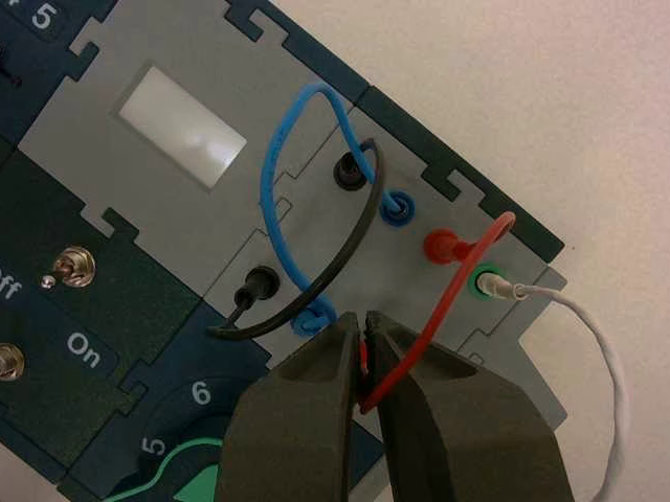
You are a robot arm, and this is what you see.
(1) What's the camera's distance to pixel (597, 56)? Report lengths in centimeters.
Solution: The camera is 24.5 cm from pixel (597, 56).
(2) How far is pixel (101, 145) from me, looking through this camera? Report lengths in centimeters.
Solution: About 17.8 cm.
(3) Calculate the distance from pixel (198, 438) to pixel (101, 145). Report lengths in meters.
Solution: I get 0.121 m.
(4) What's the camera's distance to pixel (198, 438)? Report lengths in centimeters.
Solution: It's about 16.7 cm away.
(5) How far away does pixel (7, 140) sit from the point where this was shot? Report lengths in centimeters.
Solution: The camera is 17.9 cm from pixel (7, 140).
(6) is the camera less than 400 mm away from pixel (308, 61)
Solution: yes
